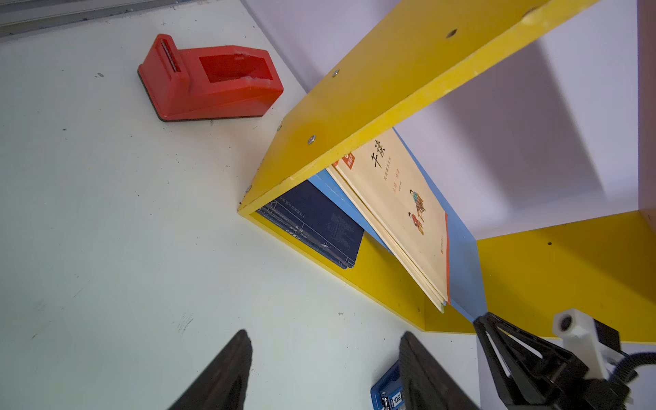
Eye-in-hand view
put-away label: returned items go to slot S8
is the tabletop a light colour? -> yes, it's whitish
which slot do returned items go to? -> they go to slot S8.
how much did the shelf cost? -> can't tell from a photo
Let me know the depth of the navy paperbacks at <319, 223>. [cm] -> Estimated at 35.8 centimeters.
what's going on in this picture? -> a gripper is over a white table with a red tape dispenser and a yellow shelf holding navy, blue and cream books.
